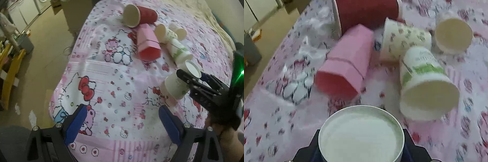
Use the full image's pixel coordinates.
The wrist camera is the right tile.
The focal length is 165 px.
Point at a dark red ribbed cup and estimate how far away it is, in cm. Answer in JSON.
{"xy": [366, 12], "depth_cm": 26.8}
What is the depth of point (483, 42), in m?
0.26
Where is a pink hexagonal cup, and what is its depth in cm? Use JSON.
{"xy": [347, 63], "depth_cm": 20.8}
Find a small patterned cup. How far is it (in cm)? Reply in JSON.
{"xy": [406, 39], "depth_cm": 21.6}
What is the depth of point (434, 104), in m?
0.18
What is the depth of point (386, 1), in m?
0.27
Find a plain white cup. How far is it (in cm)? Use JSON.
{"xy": [454, 34], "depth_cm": 23.0}
